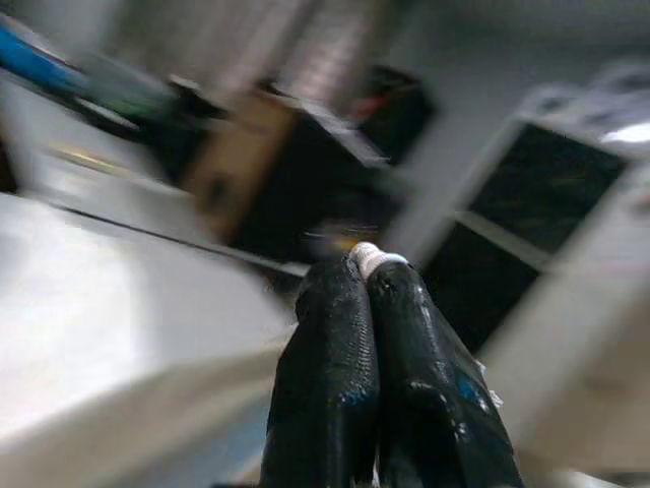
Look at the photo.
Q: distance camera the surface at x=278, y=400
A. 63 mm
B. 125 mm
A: A.
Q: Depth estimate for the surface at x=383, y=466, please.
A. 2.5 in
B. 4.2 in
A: A.
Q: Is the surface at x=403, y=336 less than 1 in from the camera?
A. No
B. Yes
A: A.
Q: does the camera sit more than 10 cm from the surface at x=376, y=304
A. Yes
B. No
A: B.
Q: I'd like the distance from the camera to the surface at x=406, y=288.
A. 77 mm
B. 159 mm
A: A.
